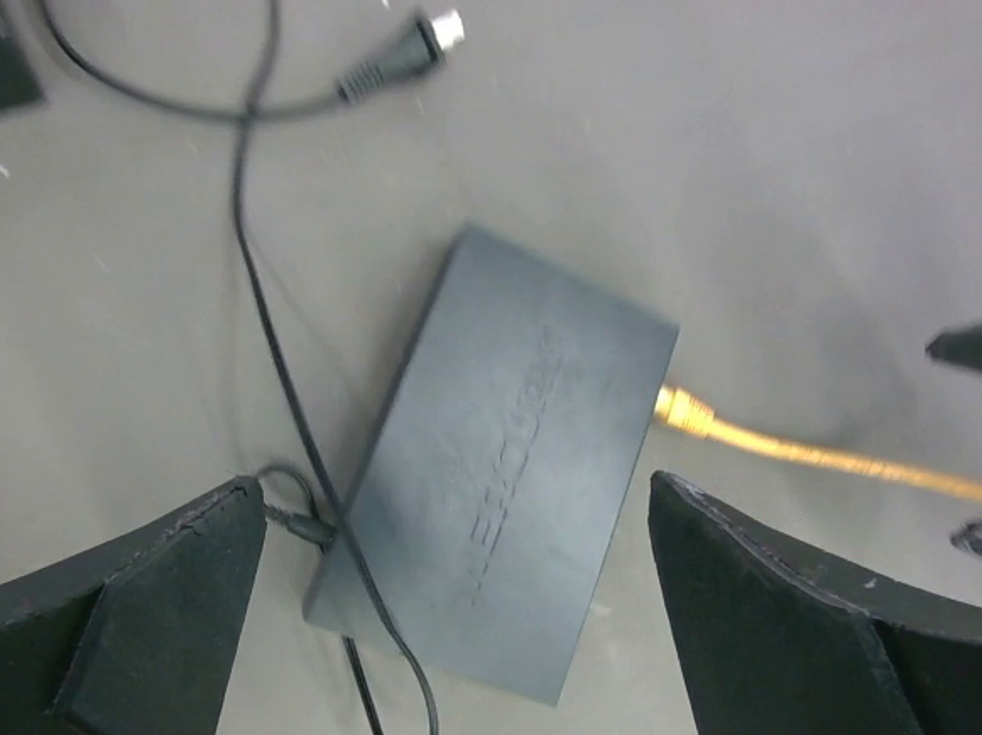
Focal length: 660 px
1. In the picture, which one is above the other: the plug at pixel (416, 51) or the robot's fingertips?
the plug at pixel (416, 51)
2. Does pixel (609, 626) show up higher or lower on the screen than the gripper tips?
lower
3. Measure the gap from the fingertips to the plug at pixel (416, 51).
194mm
